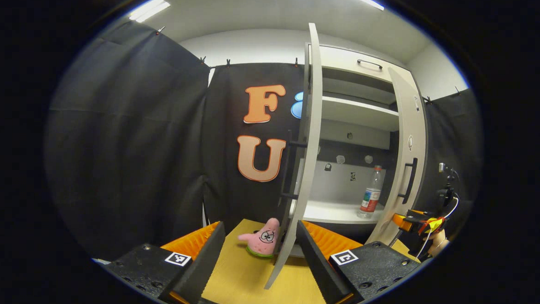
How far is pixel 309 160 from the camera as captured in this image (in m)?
0.192

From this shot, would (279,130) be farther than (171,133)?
Yes

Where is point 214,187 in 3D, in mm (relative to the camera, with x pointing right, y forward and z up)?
(-353, 874, -261)

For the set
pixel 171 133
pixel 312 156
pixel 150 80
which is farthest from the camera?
pixel 171 133

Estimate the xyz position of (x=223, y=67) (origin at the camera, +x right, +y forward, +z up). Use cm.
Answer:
(-35.9, 94.5, 76.4)

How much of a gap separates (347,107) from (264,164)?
0.580 m

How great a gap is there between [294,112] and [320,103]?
0.695 m

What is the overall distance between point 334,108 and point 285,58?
77.9cm

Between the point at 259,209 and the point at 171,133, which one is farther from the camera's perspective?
the point at 259,209

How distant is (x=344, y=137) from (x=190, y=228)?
1119 mm

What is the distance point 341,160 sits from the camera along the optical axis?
2.215 feet

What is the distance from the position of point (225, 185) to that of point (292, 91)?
2.682 feet

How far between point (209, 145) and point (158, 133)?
356mm

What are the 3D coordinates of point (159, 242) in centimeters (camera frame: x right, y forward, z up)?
(-61.1, 49.0, -58.1)

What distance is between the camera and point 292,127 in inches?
33.45

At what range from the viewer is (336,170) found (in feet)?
2.220

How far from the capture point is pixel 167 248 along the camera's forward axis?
0.064 meters

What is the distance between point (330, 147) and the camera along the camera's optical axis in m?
0.692

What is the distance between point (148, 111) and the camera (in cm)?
48.3

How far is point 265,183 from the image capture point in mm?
867

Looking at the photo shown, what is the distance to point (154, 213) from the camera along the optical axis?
1.689ft

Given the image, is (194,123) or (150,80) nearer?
(150,80)

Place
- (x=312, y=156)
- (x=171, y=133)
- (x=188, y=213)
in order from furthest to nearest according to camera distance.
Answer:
(x=188, y=213)
(x=171, y=133)
(x=312, y=156)
